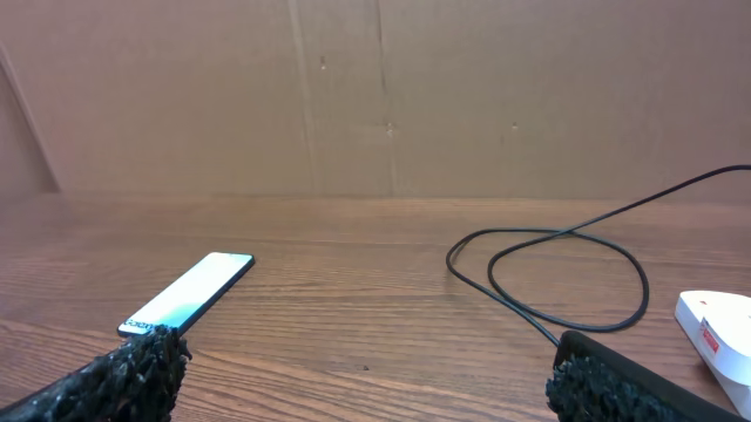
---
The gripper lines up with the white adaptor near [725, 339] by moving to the right.
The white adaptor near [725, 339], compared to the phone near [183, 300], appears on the right side in the image.
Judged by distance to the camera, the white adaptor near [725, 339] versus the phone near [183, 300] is closer.
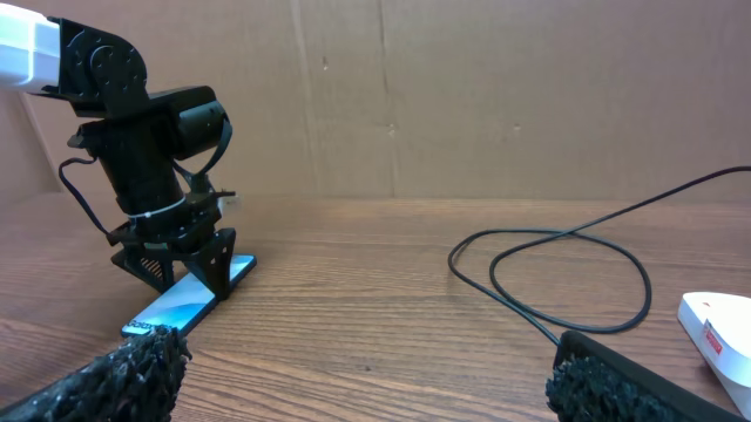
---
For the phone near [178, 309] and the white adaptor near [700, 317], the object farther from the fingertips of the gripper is the phone.
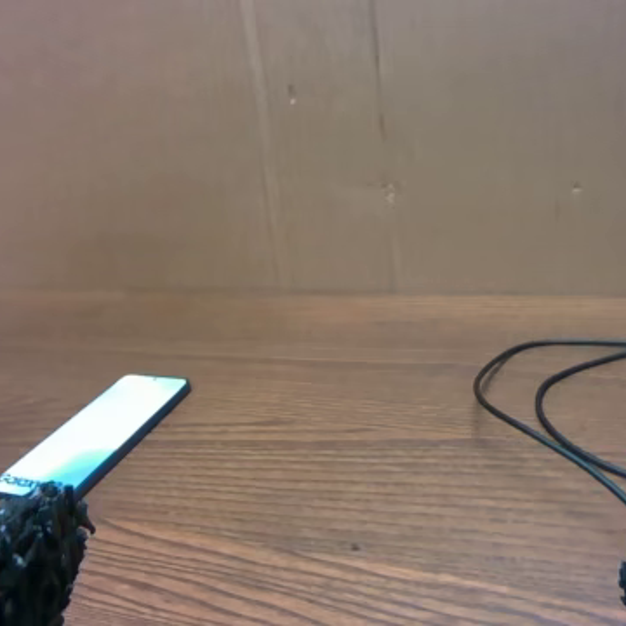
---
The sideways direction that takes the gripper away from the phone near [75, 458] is right.
